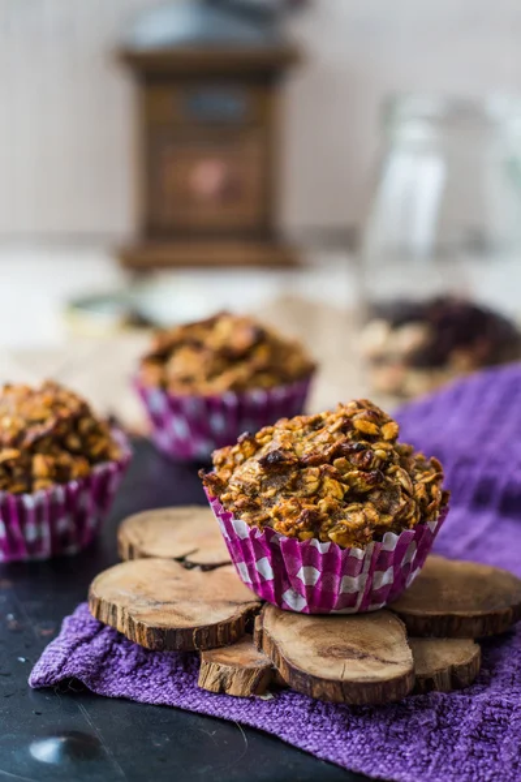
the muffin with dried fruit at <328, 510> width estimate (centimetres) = 7
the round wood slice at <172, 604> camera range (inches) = 20
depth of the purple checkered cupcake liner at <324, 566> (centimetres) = 48
